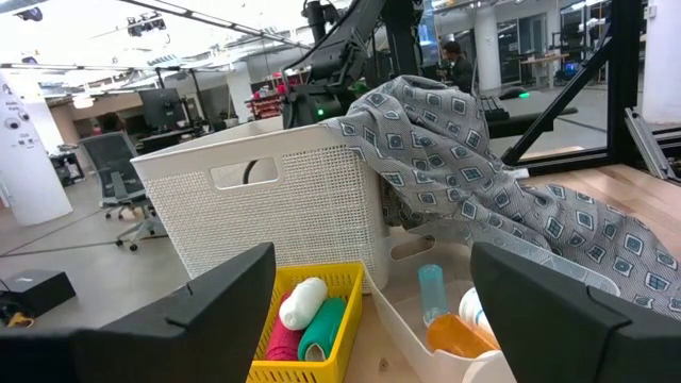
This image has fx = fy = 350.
Horizontally, the yellow tray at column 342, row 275 is offset from the gripper to the left.
Looking down the gripper's axis, the fingertips are behind the yellow tray by 24.5cm.
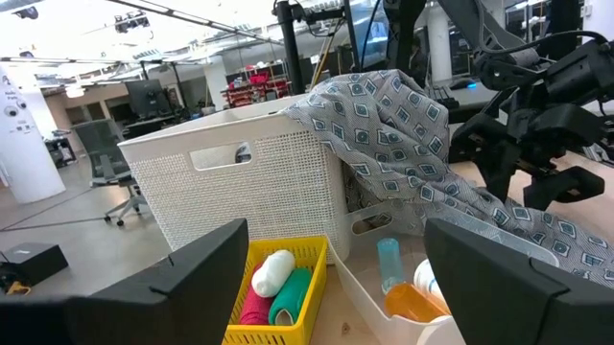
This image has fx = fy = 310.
Horizontally, the yellow tray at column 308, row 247 is offset from the gripper to the left.
Looking down the gripper's axis, the fingertips are behind the yellow tray by 24.5cm.
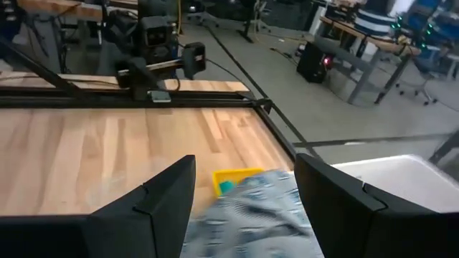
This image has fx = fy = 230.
Looking down the gripper's axis, the fingertips are behind the little yellow tray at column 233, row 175 by 31.2cm.
